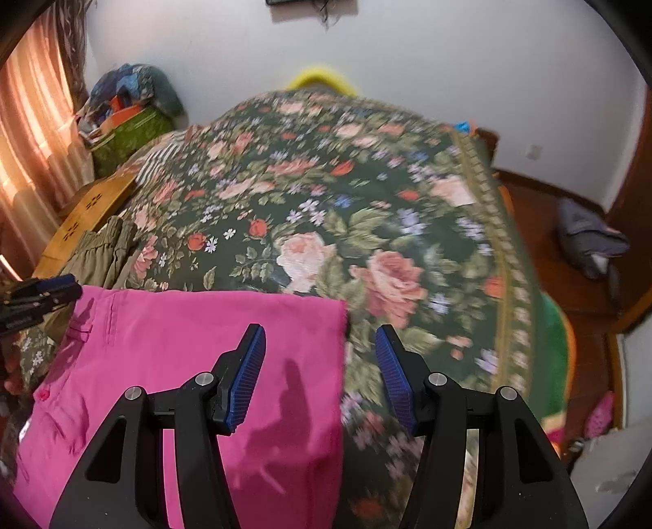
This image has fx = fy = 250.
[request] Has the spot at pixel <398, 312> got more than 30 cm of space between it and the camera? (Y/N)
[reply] N
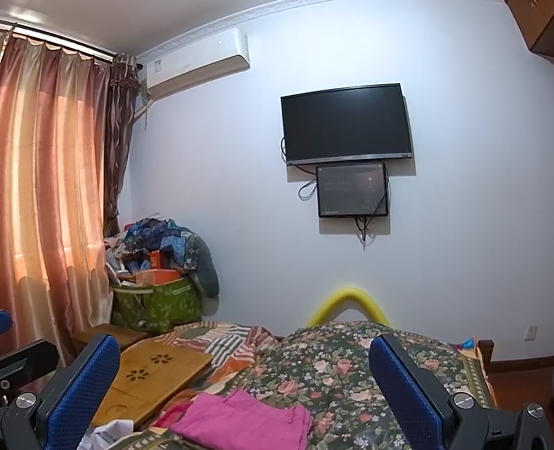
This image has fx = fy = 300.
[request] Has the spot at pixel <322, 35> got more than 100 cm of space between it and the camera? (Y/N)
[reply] Y
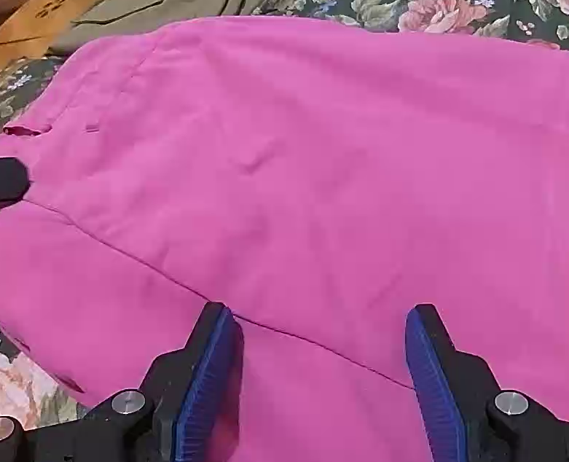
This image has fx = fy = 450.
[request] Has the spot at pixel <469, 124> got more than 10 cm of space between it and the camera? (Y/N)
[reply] Y
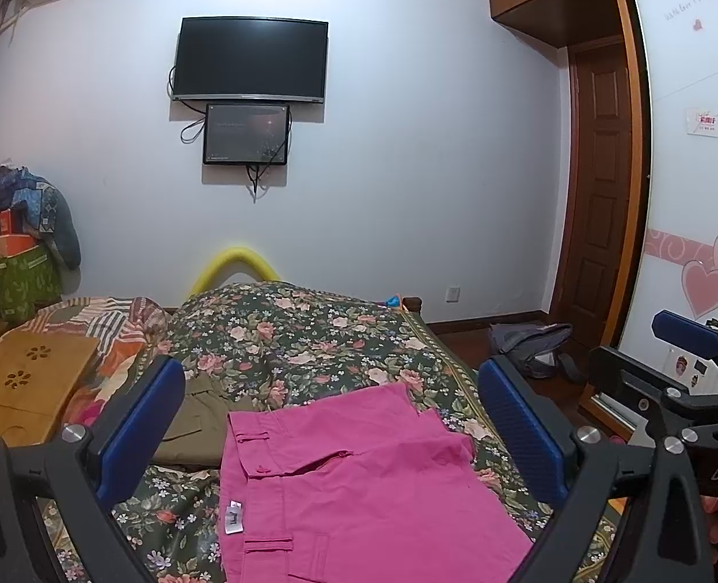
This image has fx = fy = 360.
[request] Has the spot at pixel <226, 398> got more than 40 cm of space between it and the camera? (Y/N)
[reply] Y
